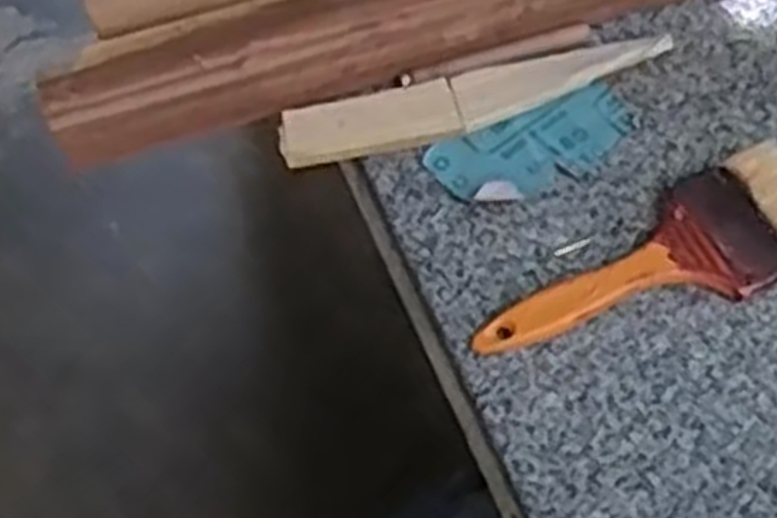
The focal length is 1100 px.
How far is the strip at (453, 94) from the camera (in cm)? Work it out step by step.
Edges: (278, 134), (671, 47)
Real size ≈ 21.2 cm
Apparent size = sqrt((671 - 278)^2 + (134 - 47)^2) = 403 px
Depth = focal length * real size / apparent size = 1100 * 21.2 / 403 = 57.9 cm
